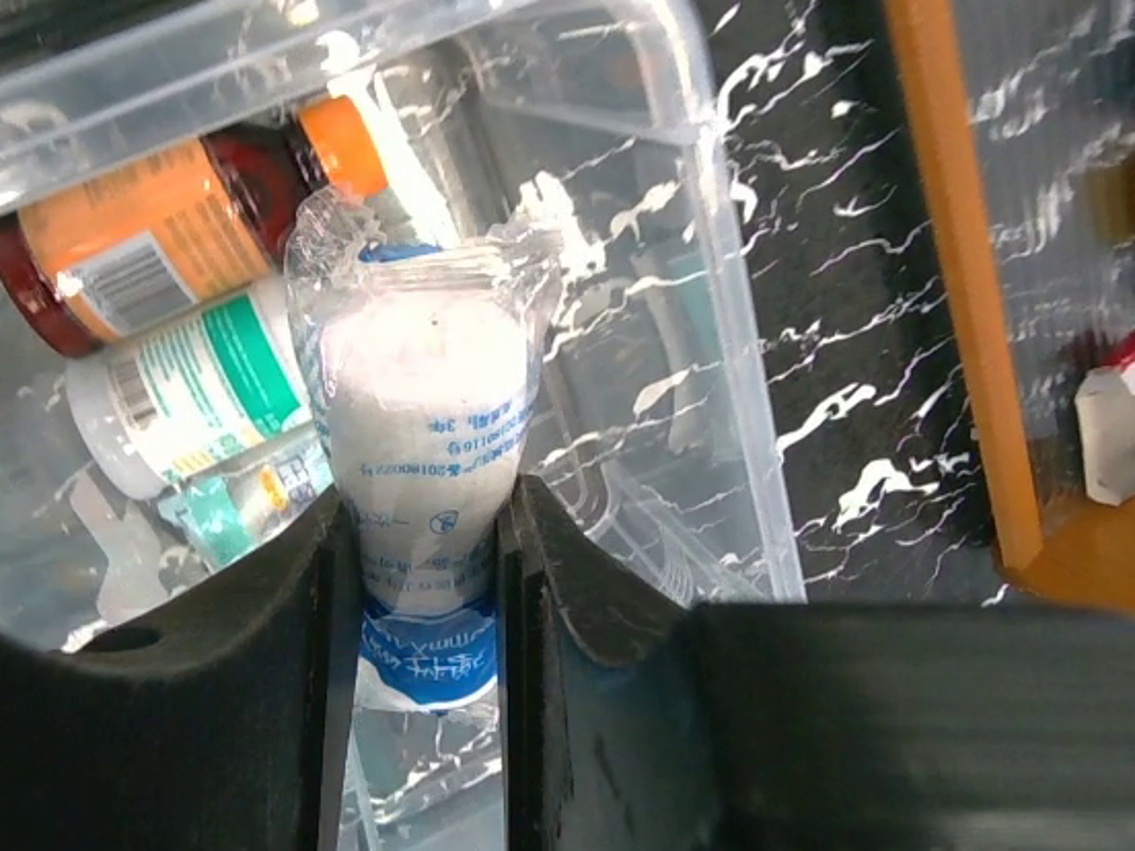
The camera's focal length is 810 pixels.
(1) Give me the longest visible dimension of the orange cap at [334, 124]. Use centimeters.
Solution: 2.7 centimeters or so.
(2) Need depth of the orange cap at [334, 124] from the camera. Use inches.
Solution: 8.3 inches, roughly.
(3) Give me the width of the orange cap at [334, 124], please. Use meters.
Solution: Looks like 0.014 meters.
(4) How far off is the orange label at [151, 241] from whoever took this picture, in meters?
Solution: The camera is 0.198 meters from the orange label at [151, 241].
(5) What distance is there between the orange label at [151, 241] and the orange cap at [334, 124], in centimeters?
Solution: About 5.5 centimeters apart.
